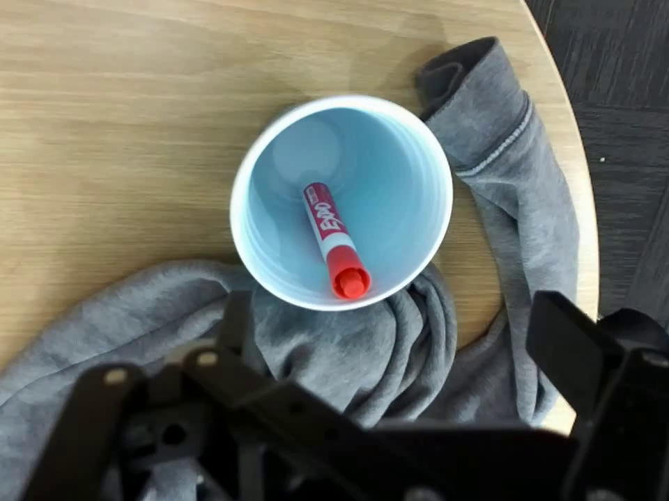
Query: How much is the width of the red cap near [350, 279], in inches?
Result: 0.6 inches.
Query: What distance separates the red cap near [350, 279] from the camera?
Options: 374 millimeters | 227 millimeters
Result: 227 millimeters
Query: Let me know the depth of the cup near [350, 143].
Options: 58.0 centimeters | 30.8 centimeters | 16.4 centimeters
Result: 30.8 centimeters
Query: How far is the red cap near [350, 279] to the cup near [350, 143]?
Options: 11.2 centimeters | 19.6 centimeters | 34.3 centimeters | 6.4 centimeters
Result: 11.2 centimeters
